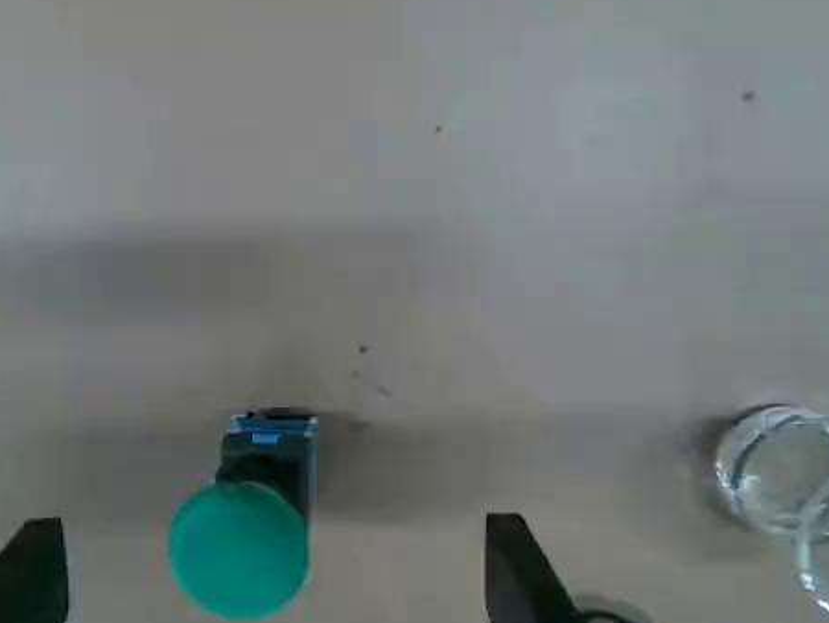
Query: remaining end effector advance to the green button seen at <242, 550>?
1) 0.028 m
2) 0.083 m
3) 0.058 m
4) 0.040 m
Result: 1)
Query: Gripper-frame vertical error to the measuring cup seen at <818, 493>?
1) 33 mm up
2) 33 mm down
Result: 2)
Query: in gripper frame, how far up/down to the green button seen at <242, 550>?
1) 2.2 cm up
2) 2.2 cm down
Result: 2)
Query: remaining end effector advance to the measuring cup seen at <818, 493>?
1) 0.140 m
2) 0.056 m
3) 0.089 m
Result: 3)
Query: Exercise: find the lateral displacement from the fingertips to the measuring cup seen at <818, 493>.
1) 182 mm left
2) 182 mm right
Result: 2)
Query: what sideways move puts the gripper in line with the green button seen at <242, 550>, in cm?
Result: 1.2 cm left
